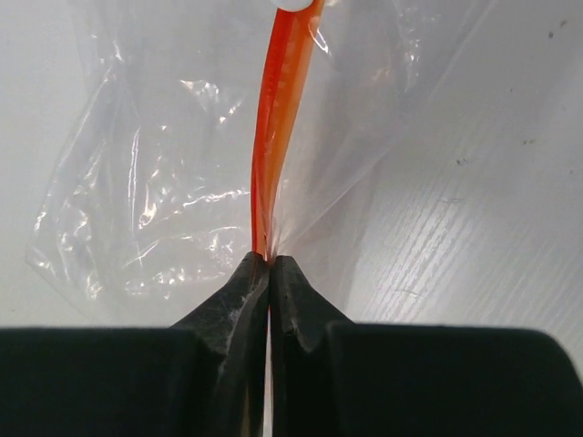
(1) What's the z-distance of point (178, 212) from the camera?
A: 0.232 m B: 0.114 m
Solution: A
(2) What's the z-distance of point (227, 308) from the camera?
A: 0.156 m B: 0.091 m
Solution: B
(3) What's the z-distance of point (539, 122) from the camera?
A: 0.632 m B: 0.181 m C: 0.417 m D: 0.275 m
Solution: B
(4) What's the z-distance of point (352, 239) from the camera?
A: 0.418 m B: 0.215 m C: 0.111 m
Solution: B
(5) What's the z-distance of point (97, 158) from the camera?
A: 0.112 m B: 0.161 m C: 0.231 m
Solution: C
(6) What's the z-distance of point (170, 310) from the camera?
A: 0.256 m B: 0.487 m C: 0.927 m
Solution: A
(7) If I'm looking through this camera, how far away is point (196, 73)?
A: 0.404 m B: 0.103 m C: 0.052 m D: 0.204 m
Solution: D
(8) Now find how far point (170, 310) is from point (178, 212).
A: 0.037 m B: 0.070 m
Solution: B
